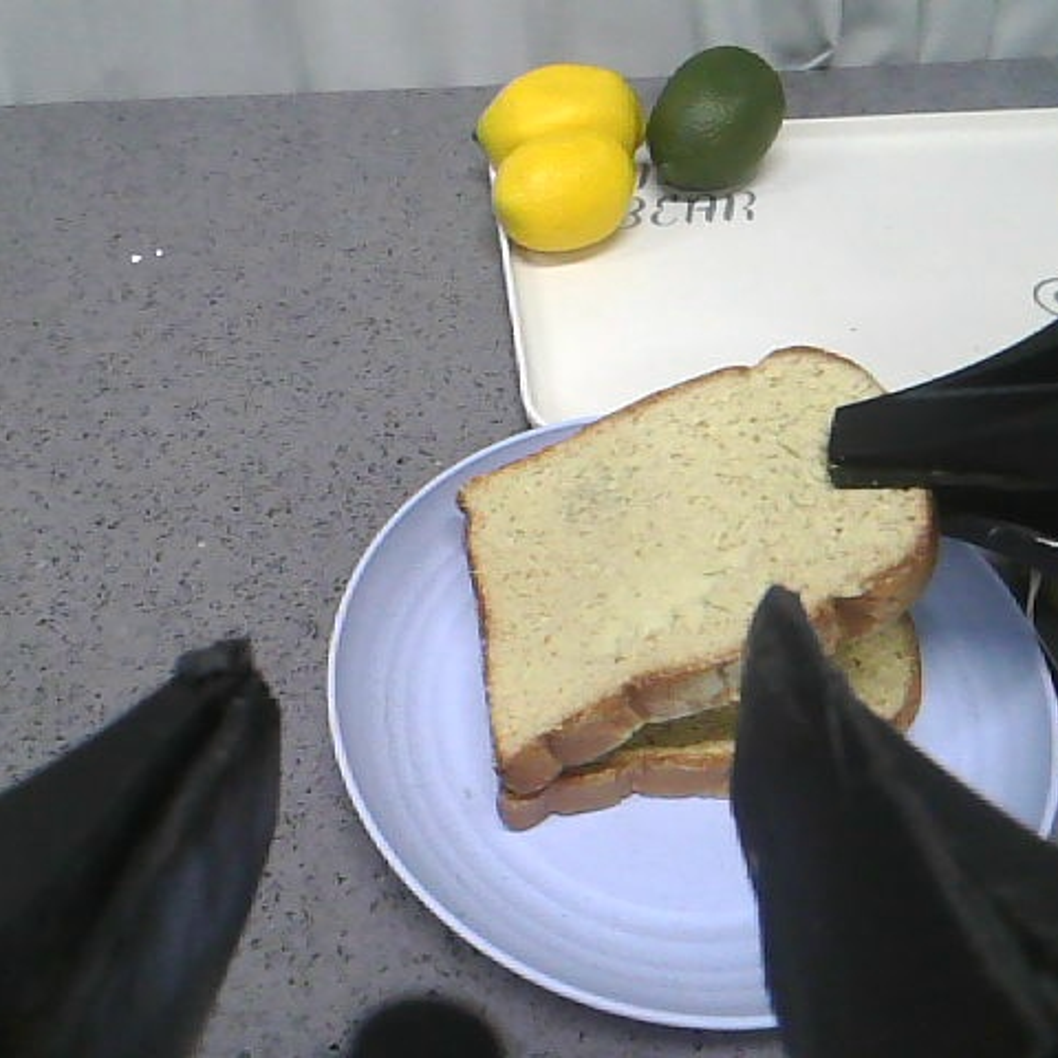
What's the grasp width for the lemon located at x=563, y=188 (centimeters)? Use a full sentence.
For the lemon located at x=563, y=188, the width is 6.8 cm.
